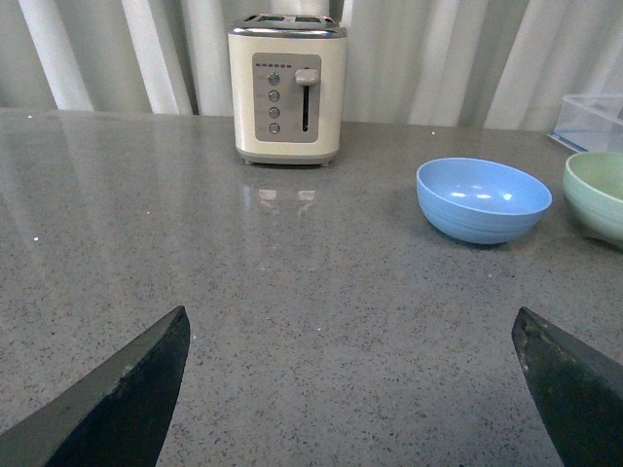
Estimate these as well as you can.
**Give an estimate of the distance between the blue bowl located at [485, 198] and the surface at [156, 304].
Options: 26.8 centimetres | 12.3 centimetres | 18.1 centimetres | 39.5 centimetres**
39.5 centimetres

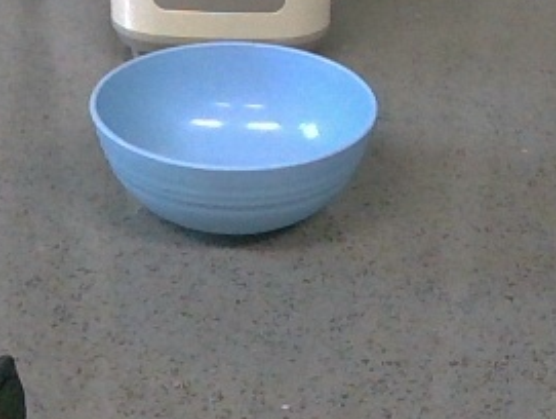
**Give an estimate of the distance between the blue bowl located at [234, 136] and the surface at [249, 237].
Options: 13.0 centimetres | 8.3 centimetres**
8.3 centimetres

